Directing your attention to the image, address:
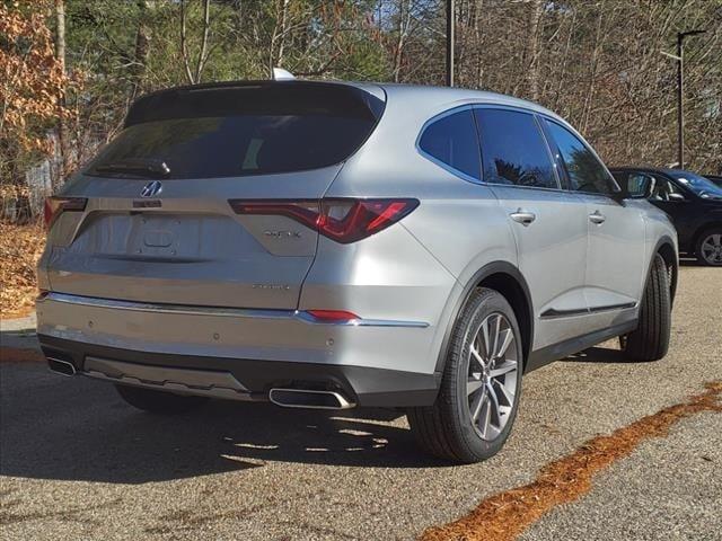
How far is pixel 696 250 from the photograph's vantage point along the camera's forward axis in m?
13.3

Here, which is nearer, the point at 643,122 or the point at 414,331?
the point at 414,331

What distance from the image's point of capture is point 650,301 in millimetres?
5867

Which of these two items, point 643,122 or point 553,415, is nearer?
point 553,415

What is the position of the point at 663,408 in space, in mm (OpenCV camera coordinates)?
(1776, 810, 4727)

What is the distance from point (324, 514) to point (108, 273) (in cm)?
139

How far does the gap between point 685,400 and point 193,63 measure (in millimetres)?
11144

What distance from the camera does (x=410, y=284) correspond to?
10.8 ft

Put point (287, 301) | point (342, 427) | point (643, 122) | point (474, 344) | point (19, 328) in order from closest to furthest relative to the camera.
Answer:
point (287, 301) < point (474, 344) < point (342, 427) < point (19, 328) < point (643, 122)

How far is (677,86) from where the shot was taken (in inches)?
1017

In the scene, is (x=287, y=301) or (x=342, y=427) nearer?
(x=287, y=301)

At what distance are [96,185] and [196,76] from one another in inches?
365

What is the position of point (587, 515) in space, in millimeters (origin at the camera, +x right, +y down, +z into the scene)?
(903, 979, 3217)

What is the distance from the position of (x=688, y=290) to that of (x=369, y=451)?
7419mm

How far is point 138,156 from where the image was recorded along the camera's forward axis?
3.74 m

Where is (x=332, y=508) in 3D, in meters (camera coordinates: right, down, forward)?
(-0.12, 1.00, 3.36)

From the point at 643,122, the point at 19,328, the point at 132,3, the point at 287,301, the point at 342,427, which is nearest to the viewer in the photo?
the point at 287,301

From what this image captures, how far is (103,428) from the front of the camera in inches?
182

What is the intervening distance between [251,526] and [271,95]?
184 centimetres

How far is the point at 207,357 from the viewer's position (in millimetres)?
3279

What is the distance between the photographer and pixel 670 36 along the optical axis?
1038 inches

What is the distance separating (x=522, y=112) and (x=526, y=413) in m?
1.75

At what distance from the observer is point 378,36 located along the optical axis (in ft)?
47.3
